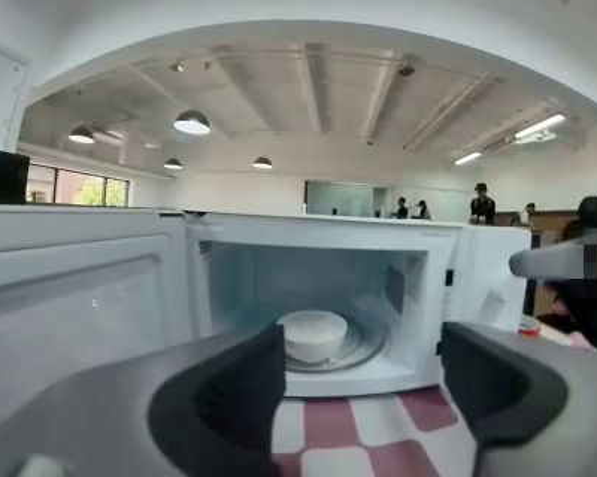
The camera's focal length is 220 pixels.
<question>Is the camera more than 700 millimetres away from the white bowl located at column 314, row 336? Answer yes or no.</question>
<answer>no</answer>
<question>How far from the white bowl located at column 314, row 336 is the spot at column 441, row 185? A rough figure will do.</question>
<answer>6280 millimetres</answer>
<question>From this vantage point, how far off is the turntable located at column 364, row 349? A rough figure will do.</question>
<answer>330 millimetres</answer>
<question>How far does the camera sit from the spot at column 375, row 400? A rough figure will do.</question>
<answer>274 millimetres</answer>
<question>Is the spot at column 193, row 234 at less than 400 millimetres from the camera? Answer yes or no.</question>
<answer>yes</answer>
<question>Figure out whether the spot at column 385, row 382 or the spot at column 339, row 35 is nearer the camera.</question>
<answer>the spot at column 385, row 382</answer>
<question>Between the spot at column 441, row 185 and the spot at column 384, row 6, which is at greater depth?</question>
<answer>the spot at column 441, row 185</answer>
